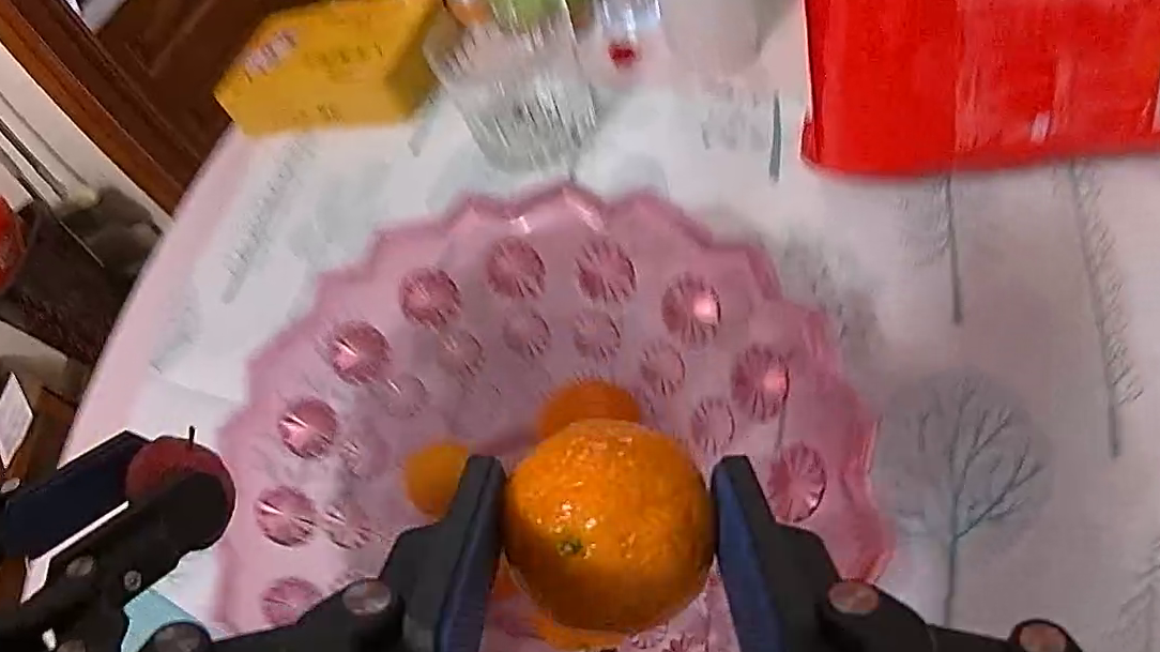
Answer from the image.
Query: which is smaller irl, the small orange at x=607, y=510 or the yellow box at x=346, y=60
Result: the small orange
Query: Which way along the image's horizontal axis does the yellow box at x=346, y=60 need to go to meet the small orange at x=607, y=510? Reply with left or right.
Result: right
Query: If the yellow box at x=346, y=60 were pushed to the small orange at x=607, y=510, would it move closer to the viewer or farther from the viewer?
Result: closer
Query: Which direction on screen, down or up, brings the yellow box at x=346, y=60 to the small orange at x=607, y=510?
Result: down
